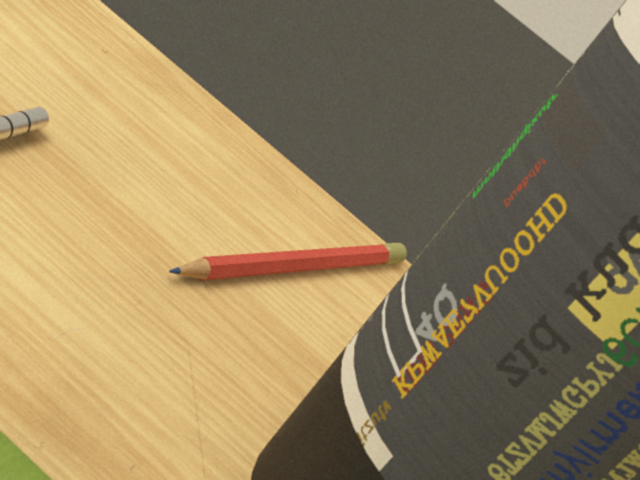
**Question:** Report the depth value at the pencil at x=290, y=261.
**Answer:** 0.328 metres.

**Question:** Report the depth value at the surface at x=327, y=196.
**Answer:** 0.388 metres.

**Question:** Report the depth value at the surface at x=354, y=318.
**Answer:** 0.336 metres.

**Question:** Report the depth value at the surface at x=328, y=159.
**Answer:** 2.579 metres.

